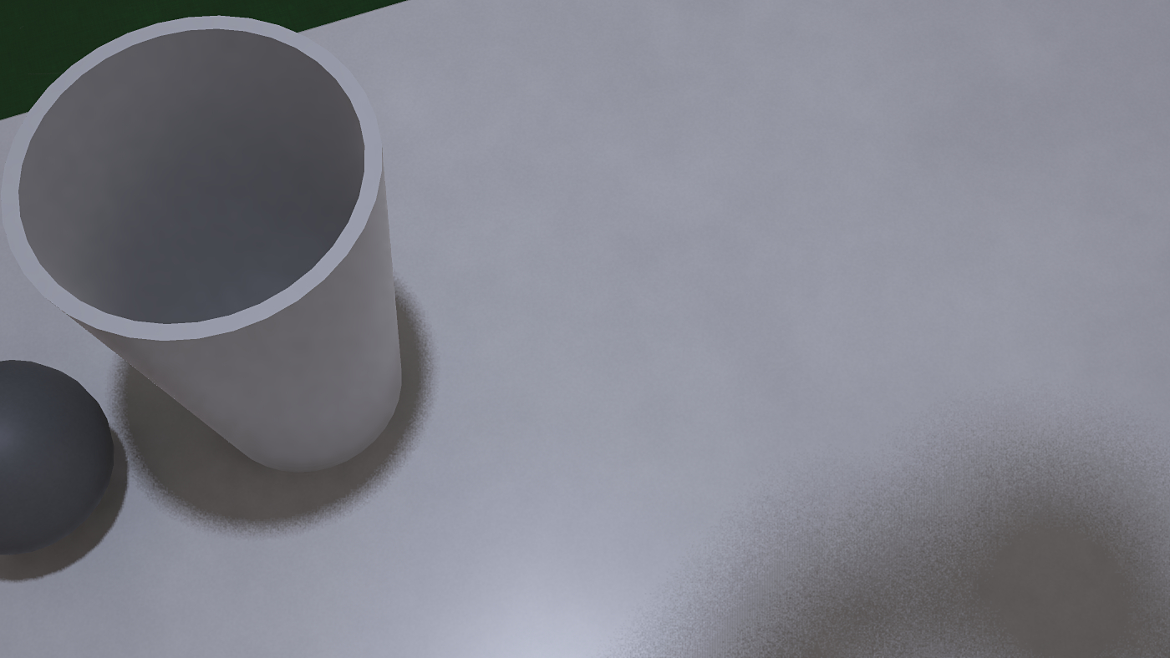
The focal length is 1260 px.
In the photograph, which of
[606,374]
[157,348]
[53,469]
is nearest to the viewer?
[157,348]

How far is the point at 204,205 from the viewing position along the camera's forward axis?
0.270m

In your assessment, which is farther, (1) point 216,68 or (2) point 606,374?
(2) point 606,374

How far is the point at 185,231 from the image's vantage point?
0.271m

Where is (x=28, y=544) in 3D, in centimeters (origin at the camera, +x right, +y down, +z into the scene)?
(-11.9, 4.6, 26.9)

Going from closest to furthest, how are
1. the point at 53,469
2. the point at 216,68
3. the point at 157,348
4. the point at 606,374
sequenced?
the point at 157,348, the point at 216,68, the point at 53,469, the point at 606,374

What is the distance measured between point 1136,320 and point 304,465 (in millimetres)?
208

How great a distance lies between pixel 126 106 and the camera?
0.780 ft

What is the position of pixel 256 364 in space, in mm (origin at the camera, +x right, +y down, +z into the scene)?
(-58, 6, 222)

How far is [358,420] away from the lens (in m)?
0.280

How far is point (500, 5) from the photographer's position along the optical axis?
0.356 meters

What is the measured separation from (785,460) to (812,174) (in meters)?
0.080

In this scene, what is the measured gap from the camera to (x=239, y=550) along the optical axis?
0.955 feet

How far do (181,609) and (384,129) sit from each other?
13.4cm

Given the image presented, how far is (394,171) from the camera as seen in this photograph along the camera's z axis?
1.094 ft

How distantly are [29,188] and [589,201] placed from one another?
148mm

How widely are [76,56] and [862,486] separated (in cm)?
135.8

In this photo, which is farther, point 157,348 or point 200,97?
point 200,97

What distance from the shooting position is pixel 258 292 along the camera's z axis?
30.3 cm

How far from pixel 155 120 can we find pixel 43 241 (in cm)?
3.7

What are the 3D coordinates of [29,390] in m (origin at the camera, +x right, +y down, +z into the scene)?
(-0.118, 0.013, 0.266)

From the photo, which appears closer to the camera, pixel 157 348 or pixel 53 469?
pixel 157 348

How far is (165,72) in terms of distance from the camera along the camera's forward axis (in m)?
0.237
